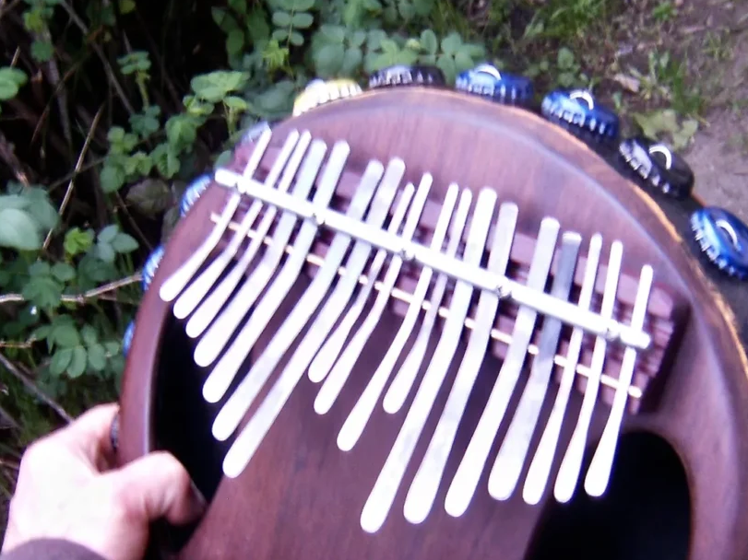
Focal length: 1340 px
Measured point to point, the kalimba at [477, 461] and the metal tine at [432, 375] are 35 mm apart.
The kalimba appears at a camera distance of 450 mm.
The distance between the lens and the metal tine at [432, 375] is 461 mm.
The distance between the lens and the row of metal tines is 476 mm.
The distance between the lens and the spot at [111, 514] is 511 mm.
The spot at [73, 539] has a depth from the camera of 513 mm.
The range from the camera to the spot at [662, 332] is 449 mm.
The spot at [349, 542] has a depth from the camera of 499 mm.
